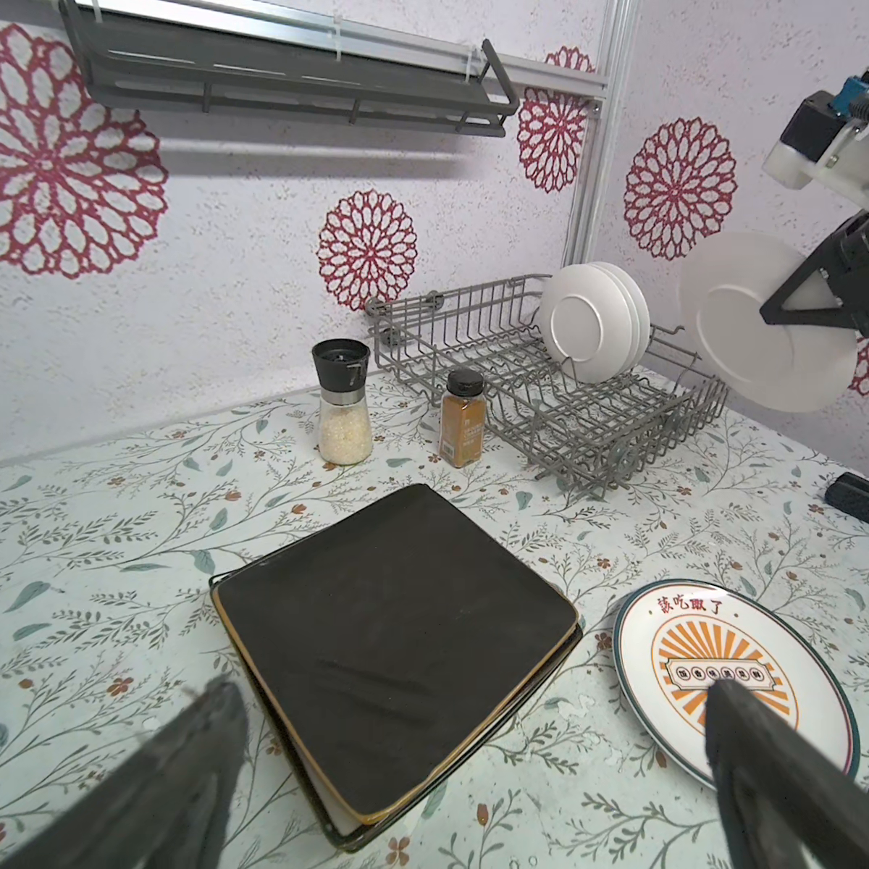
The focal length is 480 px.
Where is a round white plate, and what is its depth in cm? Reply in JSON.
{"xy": [753, 353], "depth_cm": 43.5}
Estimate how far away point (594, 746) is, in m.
0.35
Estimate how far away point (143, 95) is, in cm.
43.8
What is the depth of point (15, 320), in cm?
52.3
